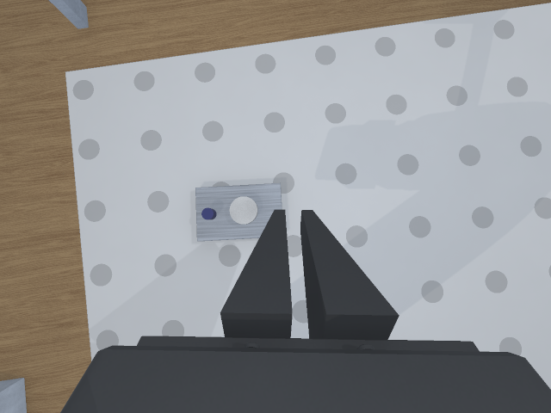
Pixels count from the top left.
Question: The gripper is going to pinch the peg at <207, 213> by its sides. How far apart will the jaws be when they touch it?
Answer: 1.0 cm

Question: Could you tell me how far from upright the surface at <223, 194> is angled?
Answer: 90 degrees

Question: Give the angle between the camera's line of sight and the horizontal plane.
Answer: 86 degrees

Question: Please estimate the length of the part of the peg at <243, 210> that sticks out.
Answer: 0.7 cm

